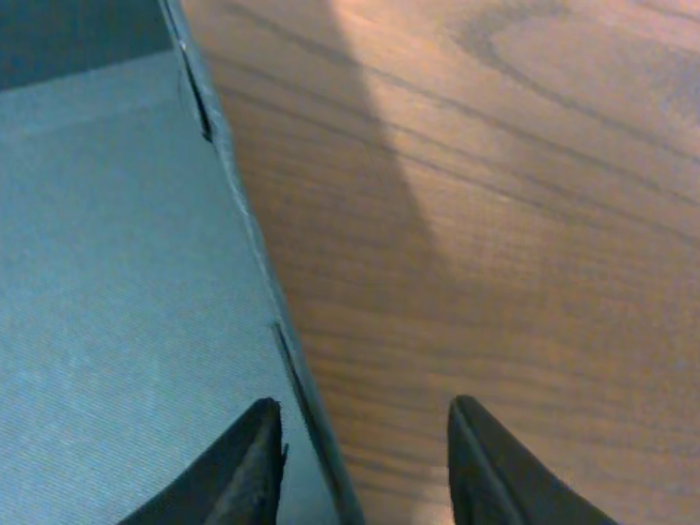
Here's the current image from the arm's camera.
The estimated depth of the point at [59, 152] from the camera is 16 centimetres.
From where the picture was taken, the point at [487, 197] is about 18 centimetres away.
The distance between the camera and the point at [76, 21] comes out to 17 centimetres.
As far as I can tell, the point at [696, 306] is 18 centimetres from the camera.
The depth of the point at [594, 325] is 17 centimetres.
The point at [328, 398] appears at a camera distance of 16 centimetres.
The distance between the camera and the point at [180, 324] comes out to 16 centimetres.
